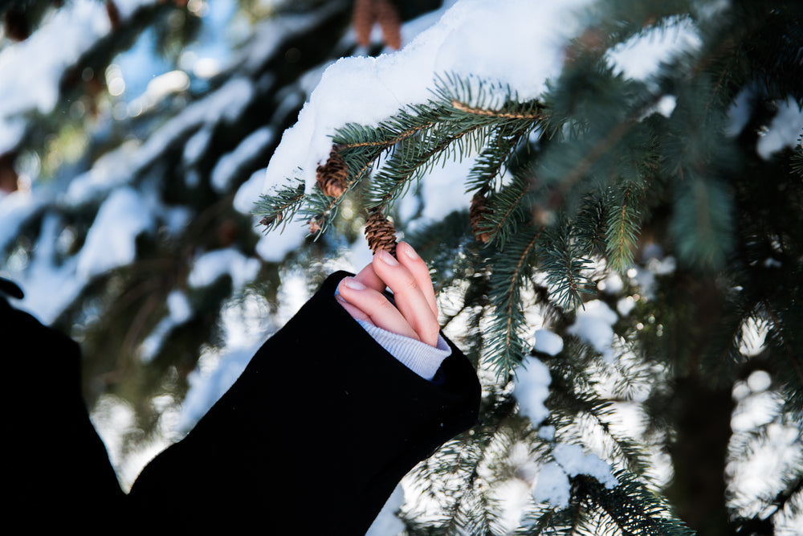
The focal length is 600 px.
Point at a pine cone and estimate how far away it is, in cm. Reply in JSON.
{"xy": [380, 232], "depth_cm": 48.5}
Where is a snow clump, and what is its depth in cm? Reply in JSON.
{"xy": [532, 389], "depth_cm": 63.1}
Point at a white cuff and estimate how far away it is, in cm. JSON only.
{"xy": [410, 350], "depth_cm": 46.0}
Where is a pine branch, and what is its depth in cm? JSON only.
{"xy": [511, 299], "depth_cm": 54.2}
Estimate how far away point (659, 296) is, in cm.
75.6
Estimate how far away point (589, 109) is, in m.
0.367
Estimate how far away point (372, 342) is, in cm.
45.3
